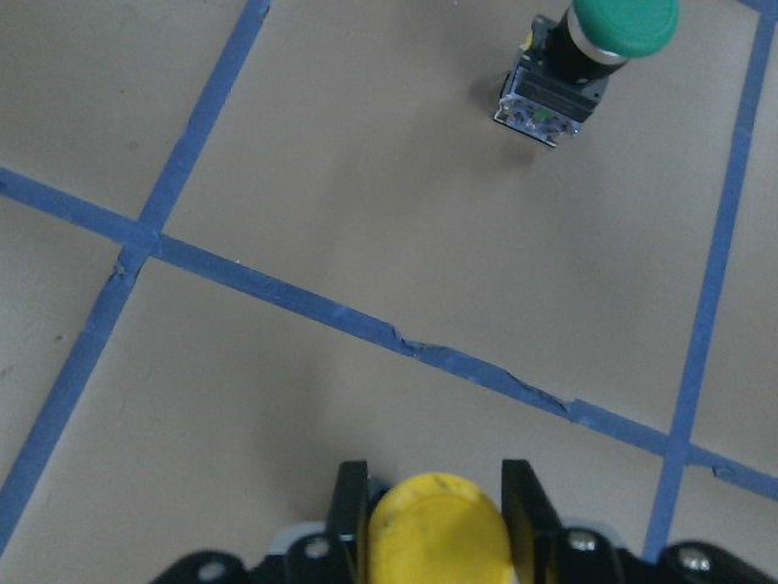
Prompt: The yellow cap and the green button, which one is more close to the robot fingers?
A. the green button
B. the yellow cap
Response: B

